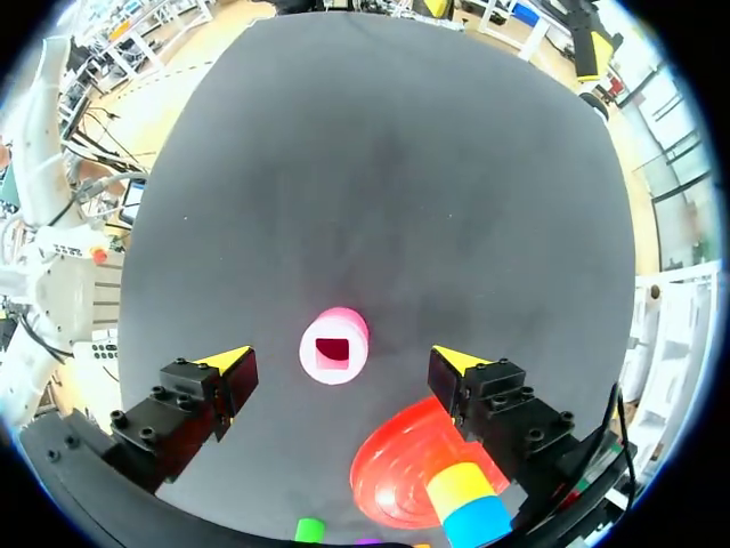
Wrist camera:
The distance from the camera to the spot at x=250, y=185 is eighteen centimetres.
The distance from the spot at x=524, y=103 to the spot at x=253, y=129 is thirty centimetres.
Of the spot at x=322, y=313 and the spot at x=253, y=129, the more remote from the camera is the spot at x=253, y=129.
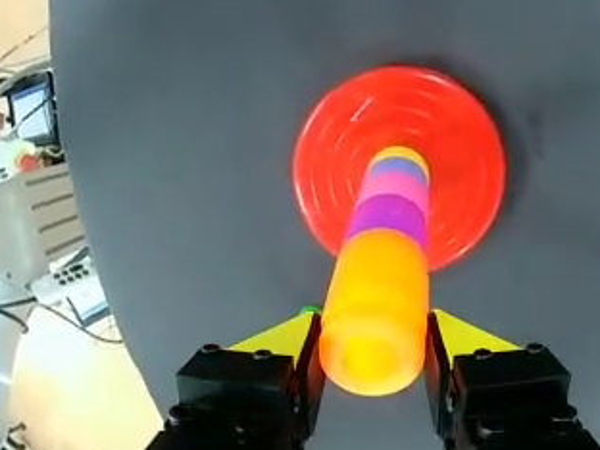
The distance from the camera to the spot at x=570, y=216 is twenty-nine centimetres.
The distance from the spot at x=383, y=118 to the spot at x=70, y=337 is one hundred ninety-seven centimetres.
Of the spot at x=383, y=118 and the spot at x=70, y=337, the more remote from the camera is the spot at x=70, y=337.
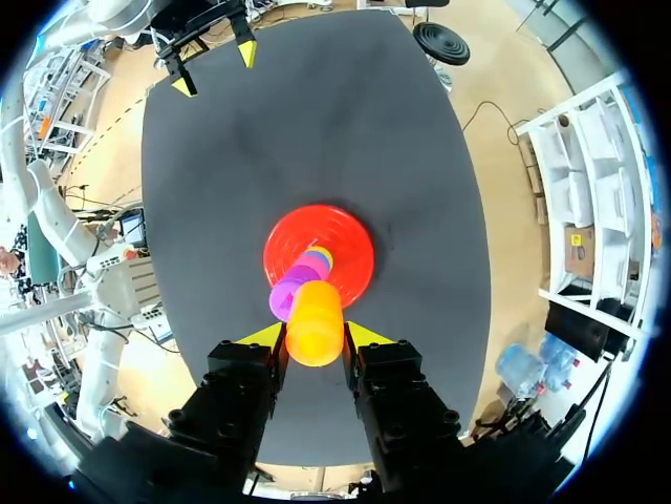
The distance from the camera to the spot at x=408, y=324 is thirty-four centimetres.
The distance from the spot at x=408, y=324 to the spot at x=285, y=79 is fifty centimetres.
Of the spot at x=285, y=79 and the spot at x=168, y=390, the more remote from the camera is the spot at x=168, y=390.
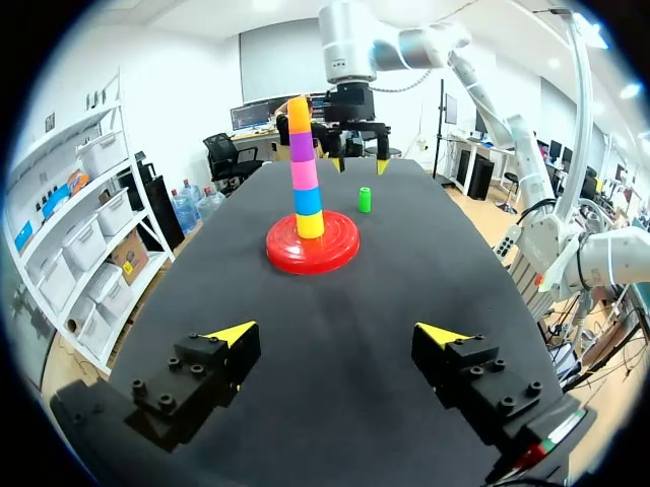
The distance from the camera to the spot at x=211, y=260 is thirty-seven centimetres.
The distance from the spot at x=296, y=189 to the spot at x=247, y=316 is twenty-one centimetres.
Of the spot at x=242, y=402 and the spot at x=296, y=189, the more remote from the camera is the spot at x=296, y=189.
